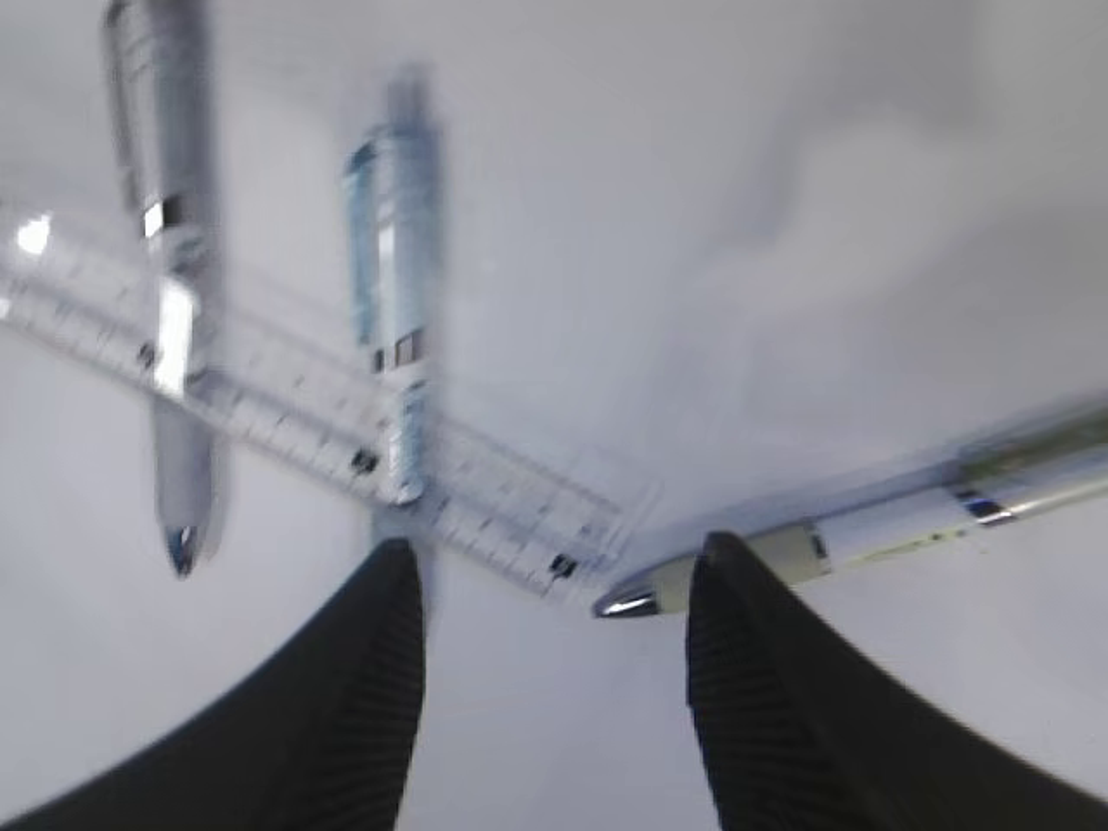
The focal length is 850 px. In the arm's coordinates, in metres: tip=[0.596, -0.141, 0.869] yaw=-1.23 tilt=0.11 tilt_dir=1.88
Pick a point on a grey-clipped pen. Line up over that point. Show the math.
Grey-clipped pen: at (156, 56)
Going straight down, the gripper lands at: (578, 361)
Error right in the picture ≈ -0.083 m
Error up in the picture ≈ 0.062 m
Picture right, in the arm's axes = (cos(yaw), sin(yaw)) = (cos(-1.23), sin(-1.23)) = (0.334, -0.942)
Picture up, in the arm's axes = (-sin(yaw), cos(yaw)) = (0.942, 0.334)
Move = error right * picture right + error up * picture up = -0.083 * (0.334, -0.942) + 0.062 * (0.942, 0.334) = (0.031, 0.099) m
Goal = tip + move = (0.596, -0.141) + (0.031, 0.099) = (0.627, -0.042) m
Length of the move = sqrt(0.031^2 + 0.099^2) = 0.104 m
Lined up to begin with (within 0.02 m)? 0.104 >= 0.02, so no
